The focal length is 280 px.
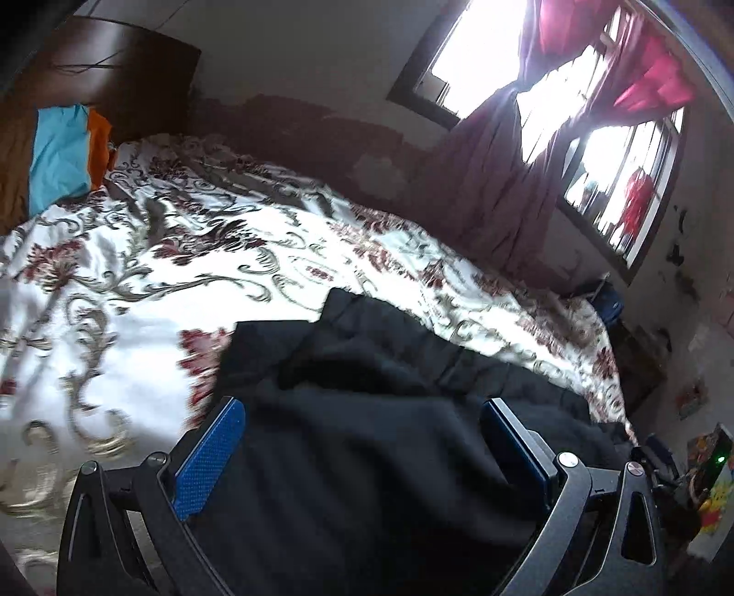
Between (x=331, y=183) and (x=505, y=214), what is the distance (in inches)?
27.66

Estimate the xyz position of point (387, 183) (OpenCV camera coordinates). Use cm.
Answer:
(9.7, -51.6, 100.1)

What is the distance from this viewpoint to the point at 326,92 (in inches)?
32.14

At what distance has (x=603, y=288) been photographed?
105.2cm

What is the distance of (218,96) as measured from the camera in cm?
77.3

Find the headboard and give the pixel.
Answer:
(114, 68)

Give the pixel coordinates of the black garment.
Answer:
[367, 412]

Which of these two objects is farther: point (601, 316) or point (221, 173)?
point (601, 316)

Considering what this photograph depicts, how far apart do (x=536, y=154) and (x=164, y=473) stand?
138.8 centimetres

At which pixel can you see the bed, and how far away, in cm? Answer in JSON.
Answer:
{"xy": [137, 274], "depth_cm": 20.5}

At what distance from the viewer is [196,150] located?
70.7 cm

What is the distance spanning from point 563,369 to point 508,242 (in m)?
0.776

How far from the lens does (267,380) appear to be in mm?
141

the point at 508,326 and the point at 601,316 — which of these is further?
the point at 601,316

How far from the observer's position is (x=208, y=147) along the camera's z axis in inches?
29.04

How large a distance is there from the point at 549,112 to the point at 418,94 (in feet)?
2.063

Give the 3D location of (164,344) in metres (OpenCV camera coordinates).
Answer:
(-0.120, 0.017, 0.141)

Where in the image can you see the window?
[570, 110]

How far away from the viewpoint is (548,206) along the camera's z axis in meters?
0.964

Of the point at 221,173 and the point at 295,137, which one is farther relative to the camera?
the point at 295,137

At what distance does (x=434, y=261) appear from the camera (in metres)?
0.725
